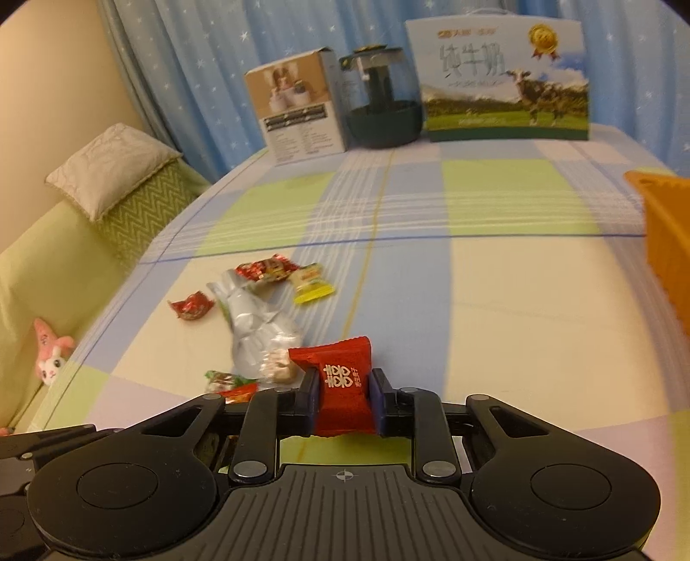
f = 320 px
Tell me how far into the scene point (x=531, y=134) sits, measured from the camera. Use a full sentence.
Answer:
The z-distance from the camera to point (x=531, y=134) is 15.1 inches.
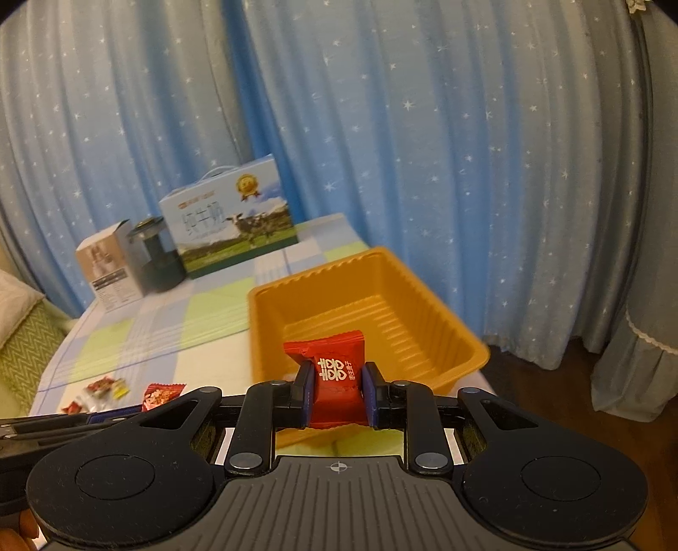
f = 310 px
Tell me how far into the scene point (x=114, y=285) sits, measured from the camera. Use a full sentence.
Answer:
The z-distance from the camera to point (x=114, y=285) is 25.2 inches.
